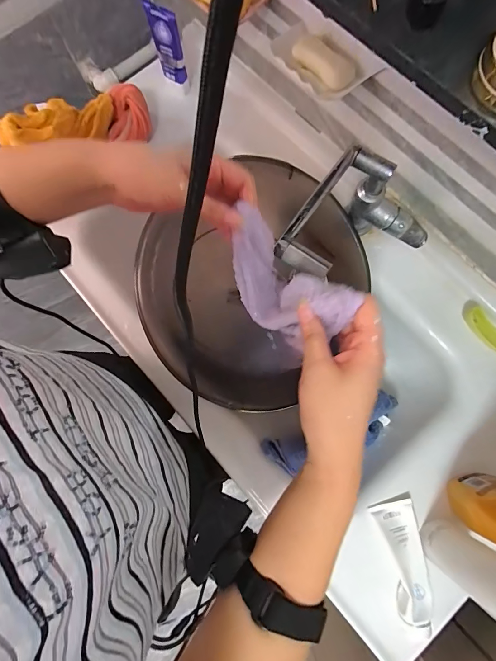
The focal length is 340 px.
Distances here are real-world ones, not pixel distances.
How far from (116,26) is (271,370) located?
0.844m

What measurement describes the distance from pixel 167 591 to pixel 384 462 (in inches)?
14.75

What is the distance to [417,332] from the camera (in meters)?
0.588

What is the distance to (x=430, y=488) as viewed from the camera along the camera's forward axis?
0.502 meters

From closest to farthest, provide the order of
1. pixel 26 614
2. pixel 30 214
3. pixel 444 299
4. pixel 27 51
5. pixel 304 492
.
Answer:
pixel 26 614 < pixel 304 492 < pixel 30 214 < pixel 444 299 < pixel 27 51

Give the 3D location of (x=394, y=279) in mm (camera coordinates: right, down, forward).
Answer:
(254, -88, 585)

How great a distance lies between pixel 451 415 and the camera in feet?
1.763

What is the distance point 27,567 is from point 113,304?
450mm

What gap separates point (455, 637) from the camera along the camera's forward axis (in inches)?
19.00

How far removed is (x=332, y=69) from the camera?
460 millimetres

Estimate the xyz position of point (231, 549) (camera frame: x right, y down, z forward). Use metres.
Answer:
(-0.012, 0.168, 0.259)

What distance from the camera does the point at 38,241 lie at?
0.295m

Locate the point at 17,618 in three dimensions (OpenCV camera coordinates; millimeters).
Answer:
(-103, 129, 150)

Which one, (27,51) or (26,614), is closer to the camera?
(26,614)

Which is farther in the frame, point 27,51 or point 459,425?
point 27,51

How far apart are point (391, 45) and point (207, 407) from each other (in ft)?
1.550

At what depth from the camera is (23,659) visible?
0.145 metres

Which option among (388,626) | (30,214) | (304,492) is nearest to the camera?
(304,492)

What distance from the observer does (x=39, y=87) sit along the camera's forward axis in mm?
714

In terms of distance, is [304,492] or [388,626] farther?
[388,626]

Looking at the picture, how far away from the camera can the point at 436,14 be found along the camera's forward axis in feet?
0.987

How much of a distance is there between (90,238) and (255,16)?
0.453m

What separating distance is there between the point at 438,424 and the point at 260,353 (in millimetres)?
312
